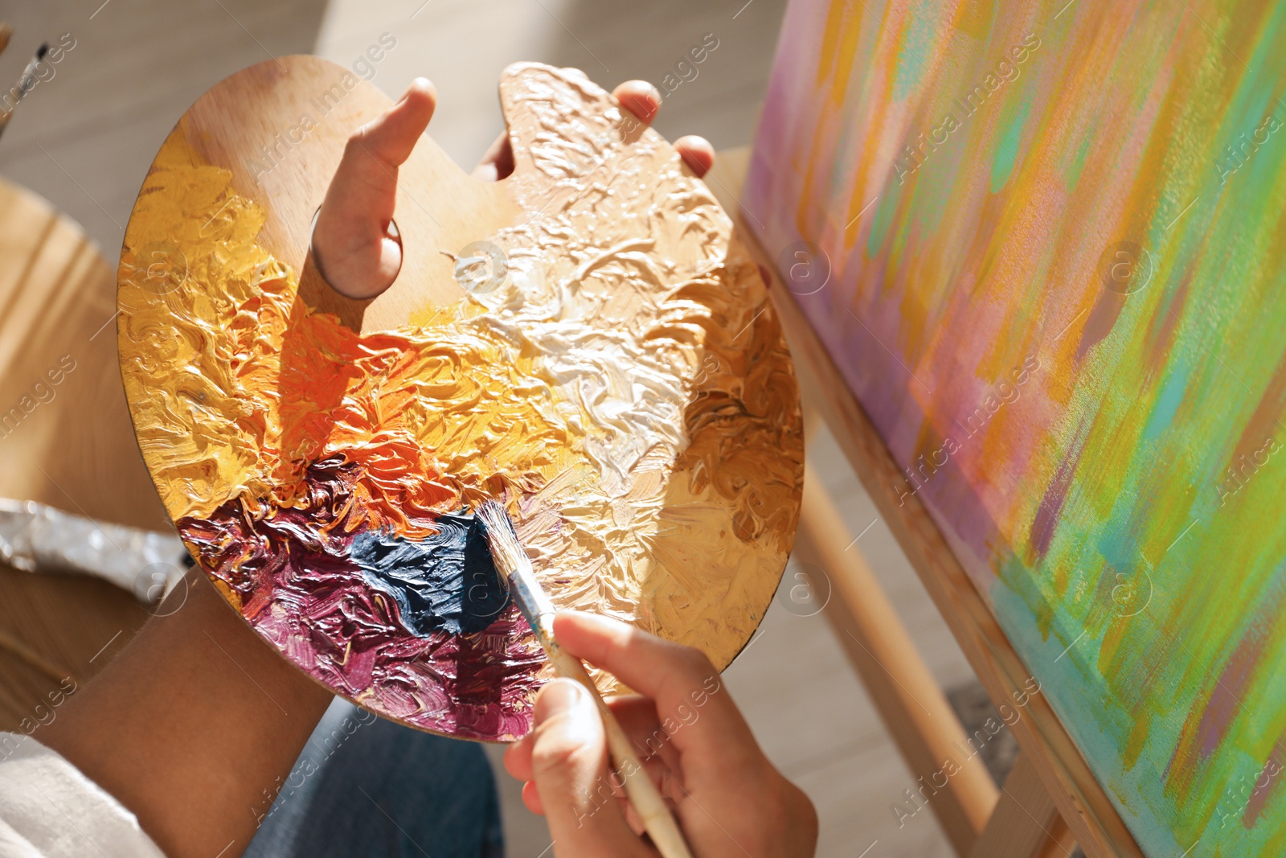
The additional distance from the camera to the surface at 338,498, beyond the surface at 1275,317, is 0.09m.
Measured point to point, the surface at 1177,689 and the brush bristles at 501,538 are 0.22m apart.
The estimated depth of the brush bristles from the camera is 0.37m.
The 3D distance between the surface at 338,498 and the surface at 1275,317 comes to 0.28m.
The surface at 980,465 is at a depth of 0.38m.
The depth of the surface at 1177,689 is 0.31m.
